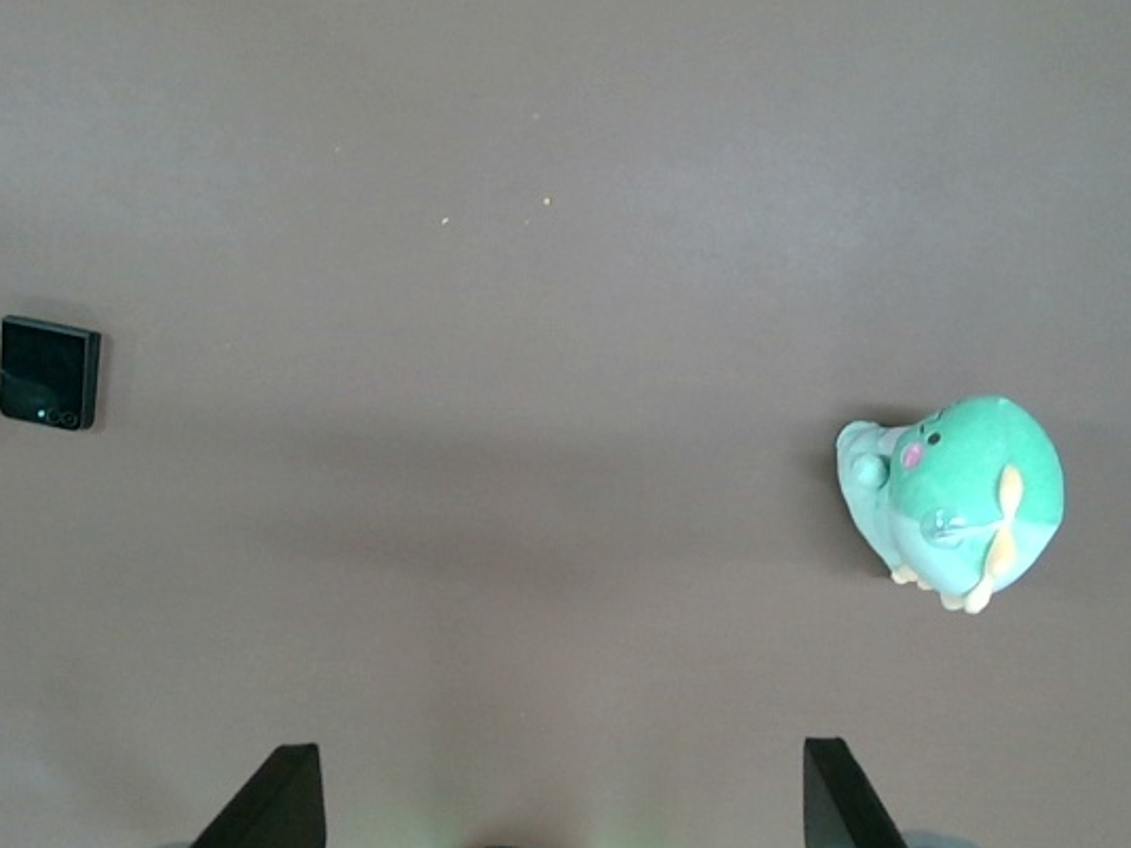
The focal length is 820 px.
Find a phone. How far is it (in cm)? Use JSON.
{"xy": [49, 373], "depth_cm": 66.1}
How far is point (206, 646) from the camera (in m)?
0.714
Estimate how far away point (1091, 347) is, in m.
0.627
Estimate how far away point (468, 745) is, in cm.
71.7
